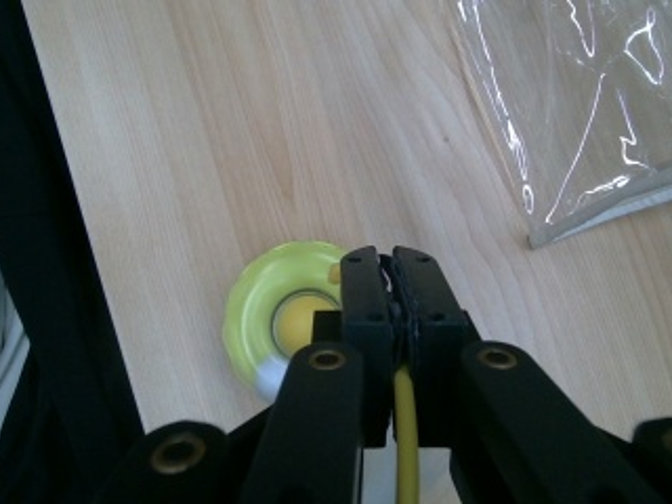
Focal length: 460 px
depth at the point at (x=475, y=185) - 30.5 centimetres
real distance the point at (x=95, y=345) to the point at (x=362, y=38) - 28.2 centimetres
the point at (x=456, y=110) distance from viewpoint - 31.0 centimetres
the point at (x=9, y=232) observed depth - 32.5 centimetres
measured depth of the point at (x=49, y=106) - 33.7 centimetres
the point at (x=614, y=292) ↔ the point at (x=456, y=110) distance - 16.6 centimetres
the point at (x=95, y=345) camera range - 32.4 centimetres
